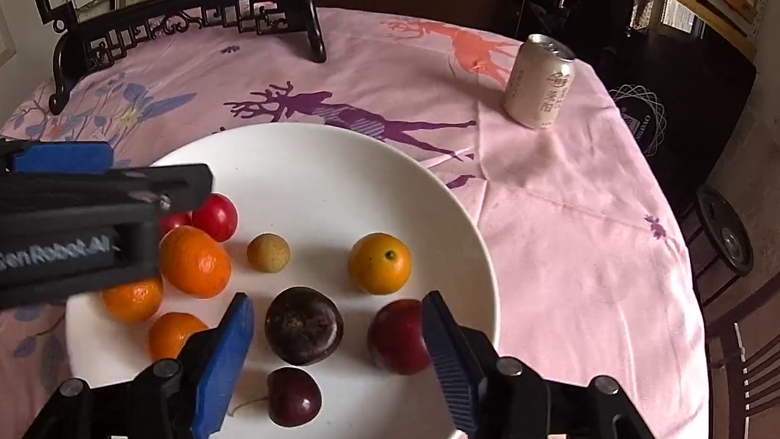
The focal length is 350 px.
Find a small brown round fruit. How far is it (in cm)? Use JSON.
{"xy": [266, 253], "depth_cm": 20.0}
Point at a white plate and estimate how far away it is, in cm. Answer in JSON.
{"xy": [317, 186], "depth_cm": 25.2}
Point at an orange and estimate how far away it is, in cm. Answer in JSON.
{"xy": [194, 261], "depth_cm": 16.8}
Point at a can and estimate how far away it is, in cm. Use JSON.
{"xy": [542, 76], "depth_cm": 27.8}
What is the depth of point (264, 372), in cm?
17.3
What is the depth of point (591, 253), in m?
0.222
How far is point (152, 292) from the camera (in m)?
0.173
